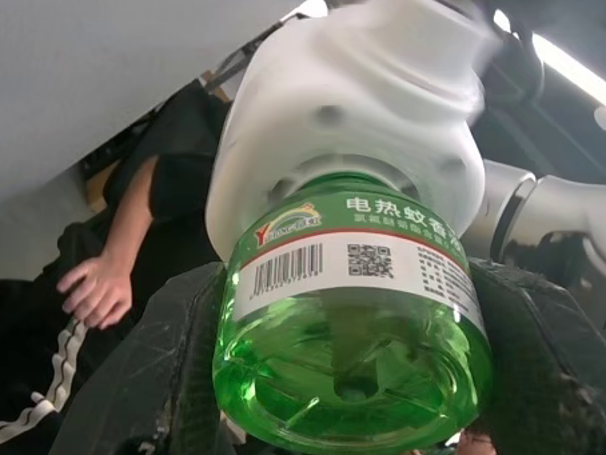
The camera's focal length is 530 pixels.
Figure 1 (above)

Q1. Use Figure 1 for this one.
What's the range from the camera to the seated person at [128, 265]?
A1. 84.7cm

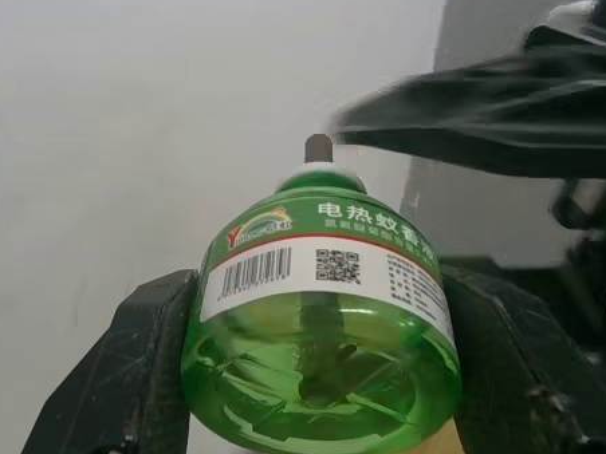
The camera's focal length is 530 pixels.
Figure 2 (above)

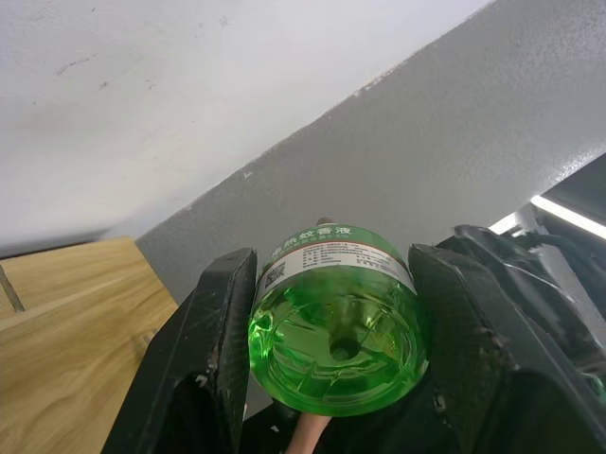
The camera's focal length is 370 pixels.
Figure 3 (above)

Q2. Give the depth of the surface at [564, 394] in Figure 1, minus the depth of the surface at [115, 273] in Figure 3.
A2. -34.9cm

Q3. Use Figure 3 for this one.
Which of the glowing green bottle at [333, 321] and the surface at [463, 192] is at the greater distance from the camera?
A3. the surface at [463, 192]

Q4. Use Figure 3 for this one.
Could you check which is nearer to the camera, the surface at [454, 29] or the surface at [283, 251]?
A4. the surface at [283, 251]

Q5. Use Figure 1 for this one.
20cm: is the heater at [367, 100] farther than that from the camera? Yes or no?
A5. no

